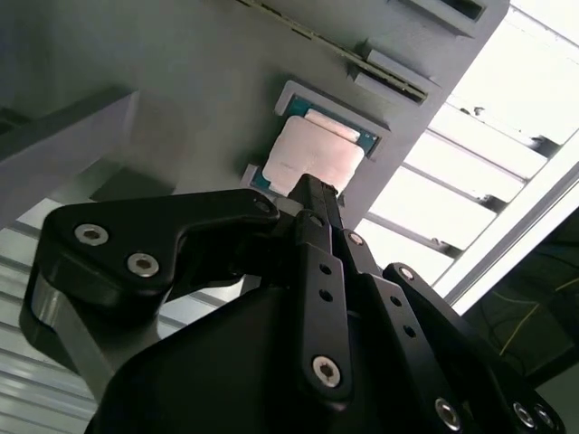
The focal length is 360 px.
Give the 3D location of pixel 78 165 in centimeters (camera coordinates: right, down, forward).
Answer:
(-9.4, -2.2, 15.8)

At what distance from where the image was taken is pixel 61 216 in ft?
0.237

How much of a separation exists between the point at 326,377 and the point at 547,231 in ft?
0.717

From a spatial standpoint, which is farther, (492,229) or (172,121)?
(492,229)

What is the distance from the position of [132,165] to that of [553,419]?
0.211 m

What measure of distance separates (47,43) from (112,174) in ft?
0.238

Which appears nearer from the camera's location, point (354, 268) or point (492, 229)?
point (354, 268)

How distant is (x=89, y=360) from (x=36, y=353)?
1.097 ft

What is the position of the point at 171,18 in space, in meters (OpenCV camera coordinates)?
(-0.055, -0.092, 0.167)

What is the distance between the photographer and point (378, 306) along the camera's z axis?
89 mm

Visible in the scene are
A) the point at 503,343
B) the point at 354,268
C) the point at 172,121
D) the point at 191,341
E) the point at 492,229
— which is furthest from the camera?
the point at 503,343

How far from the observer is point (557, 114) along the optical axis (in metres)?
0.183

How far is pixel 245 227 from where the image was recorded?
10.4cm

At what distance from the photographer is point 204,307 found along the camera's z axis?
273 mm

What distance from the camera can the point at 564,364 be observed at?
1.469 meters

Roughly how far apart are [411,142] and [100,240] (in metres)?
0.161

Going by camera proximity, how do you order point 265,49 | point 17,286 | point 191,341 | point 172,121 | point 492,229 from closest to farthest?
point 191,341
point 265,49
point 172,121
point 492,229
point 17,286

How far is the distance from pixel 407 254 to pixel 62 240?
0.680ft

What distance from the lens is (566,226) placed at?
42.11 inches

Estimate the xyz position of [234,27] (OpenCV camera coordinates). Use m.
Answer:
(-0.025, -0.088, 0.167)

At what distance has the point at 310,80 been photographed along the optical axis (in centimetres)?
17.6

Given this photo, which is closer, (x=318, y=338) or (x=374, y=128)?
(x=318, y=338)

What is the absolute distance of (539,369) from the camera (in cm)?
152.5
